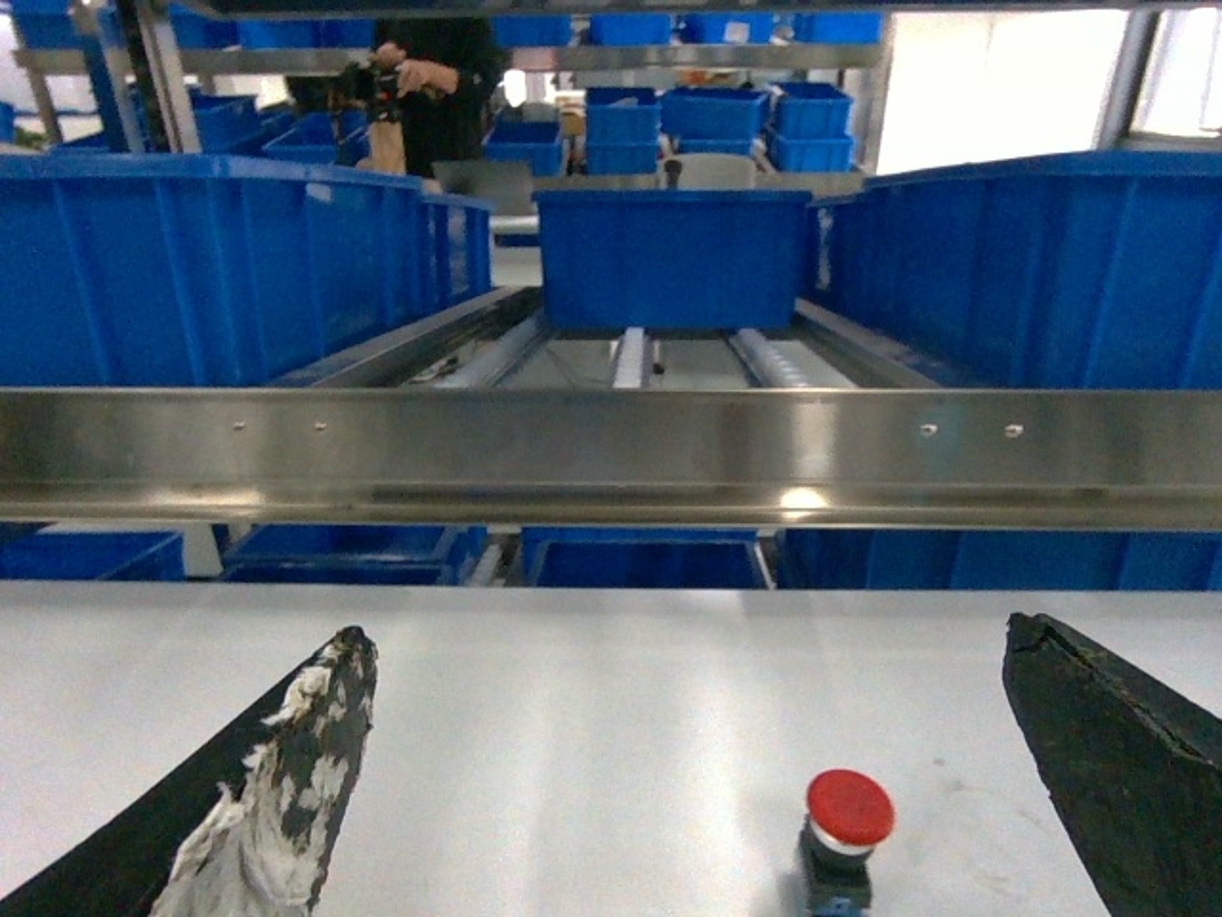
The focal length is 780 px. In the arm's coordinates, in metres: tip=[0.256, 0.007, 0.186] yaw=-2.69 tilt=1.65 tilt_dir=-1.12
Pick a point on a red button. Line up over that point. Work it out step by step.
Red button: pixel (844, 831)
Where the gripper would land: below the picture
Gap right in the picture ~ 0.085 m
Gap up in the picture ~ 0.147 m
Picture right, in the arm's axes = (cos(yaw), sin(yaw)) = (cos(-2.69), sin(-2.69)) = (-0.900, -0.436)
Picture up, in the arm's axes = (-sin(yaw), cos(yaw)) = (0.436, -0.900)
Move = gap right * picture right + gap up * picture up = 0.085 * (-0.900, -0.436) + 0.147 * (0.436, -0.900) = (-0.012, -0.169) m
Goal = tip + move = (0.256, 0.007) + (-0.012, -0.169) = (0.244, -0.162) m
Distance to move = sqrt((-0.012)**2 + (-0.169)**2) = 0.169 m
Lined up to begin with (within 0.02 m)? 0.169 >= 0.02, so no
